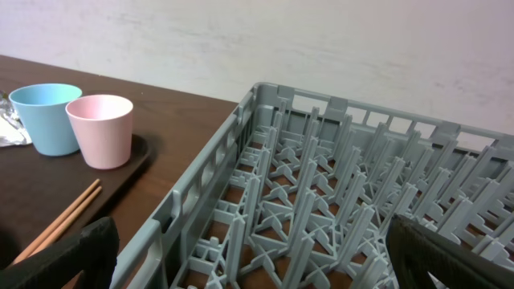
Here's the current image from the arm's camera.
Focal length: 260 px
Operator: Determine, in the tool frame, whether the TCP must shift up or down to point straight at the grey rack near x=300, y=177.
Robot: down
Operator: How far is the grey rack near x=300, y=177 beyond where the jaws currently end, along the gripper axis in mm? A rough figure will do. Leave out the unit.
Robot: 243
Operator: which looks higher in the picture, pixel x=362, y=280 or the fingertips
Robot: the fingertips
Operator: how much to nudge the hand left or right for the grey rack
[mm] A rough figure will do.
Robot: right 63
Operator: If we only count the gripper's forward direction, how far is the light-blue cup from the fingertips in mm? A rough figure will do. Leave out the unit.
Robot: 227
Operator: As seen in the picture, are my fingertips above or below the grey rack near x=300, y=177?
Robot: below
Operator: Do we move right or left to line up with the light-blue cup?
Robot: left
